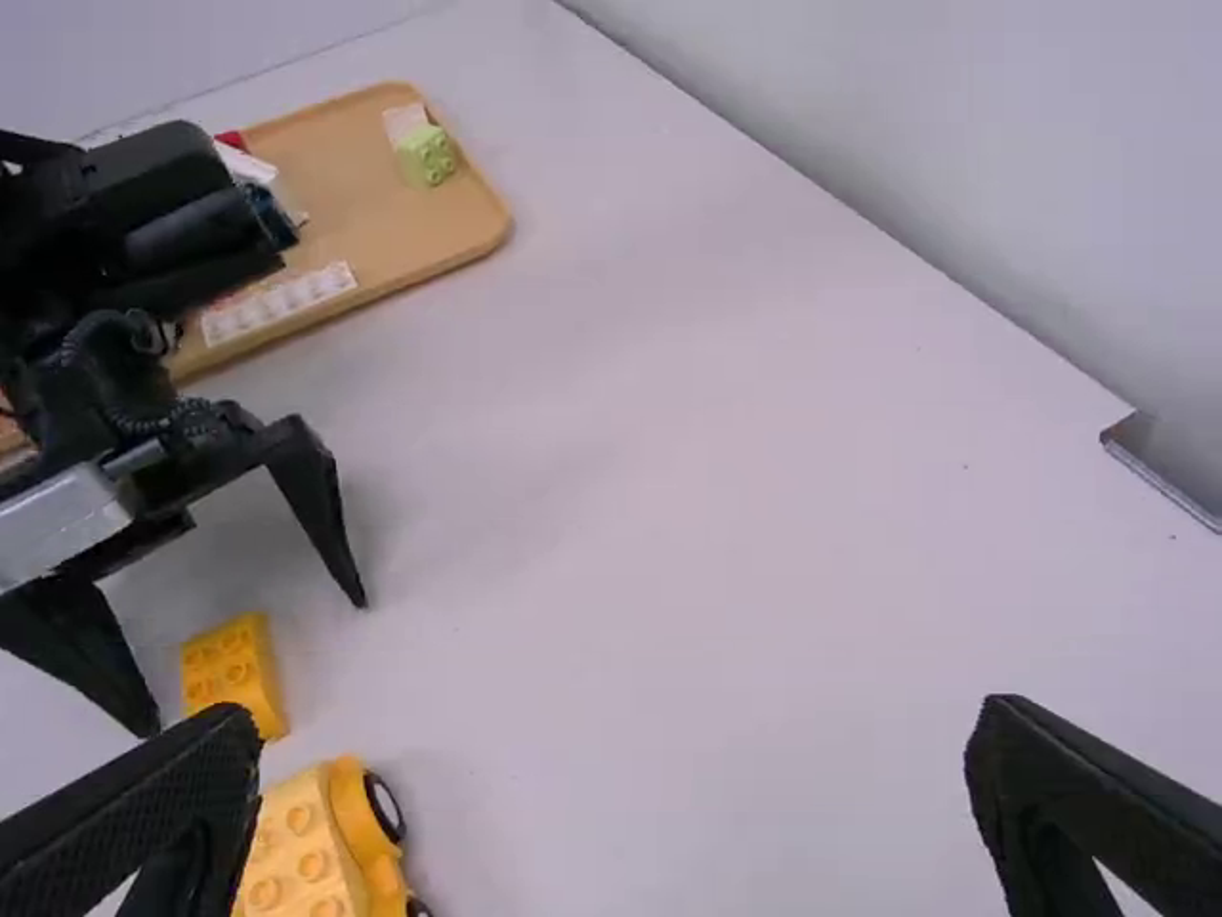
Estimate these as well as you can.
If the light green block at pixel (426,153) were pushed sideways toward the image's nearest edge, would it go left or right?

left

If the yellow block at pixel (226,660) were mistakenly moved to exactly where the light green block at pixel (426,153) is, would it shift to the right or left?

right

At a constant speed, which of the light green block at pixel (426,153) or the yellow block at pixel (226,660) would the camera reach sooner if heading straight for it?

the yellow block

If the yellow block at pixel (226,660) and the light green block at pixel (426,153) swapped places, would the yellow block at pixel (226,660) end up farther from the camera than it is now?

yes

